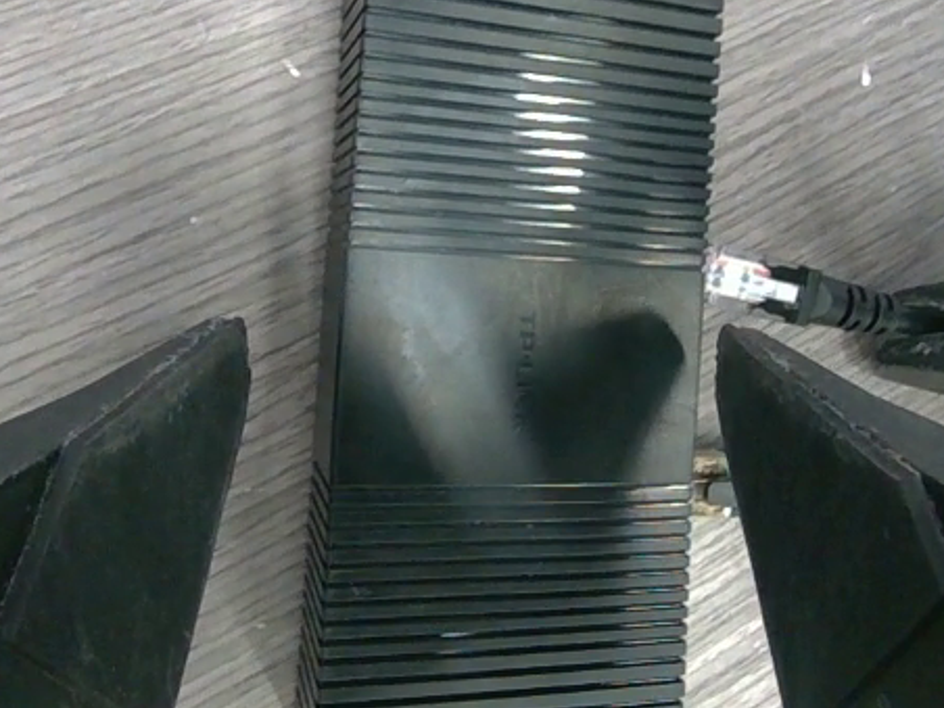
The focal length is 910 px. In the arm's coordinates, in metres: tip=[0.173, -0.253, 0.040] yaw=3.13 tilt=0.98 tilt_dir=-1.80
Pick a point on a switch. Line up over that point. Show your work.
Switch: pixel (518, 362)
Where the gripper would land: (479, 349)
Gap right in the picture ≈ 0.007 m
Gap up in the picture ≈ -0.002 m
Picture right, in the arm's axes = (cos(yaw), sin(yaw)) = (cos(3.13), sin(3.13)) = (-1.000, 0.012)
Picture up, in the arm's axes = (-sin(yaw), cos(yaw)) = (-0.012, -1.000)
Move = gap right · picture right + gap up · picture up = 0.007 · (-1.000, 0.012) + (-0.002) · (-0.012, -1.000) = (-0.007, 0.002) m
Target = tip + move = (0.173, -0.253) + (-0.007, 0.002) = (0.166, -0.251) m
Distance to move = √((-0.007)² + 0.002²) = 0.007 m
Already lined up (within 0.02 m)? 0.007 < 0.02, so yes
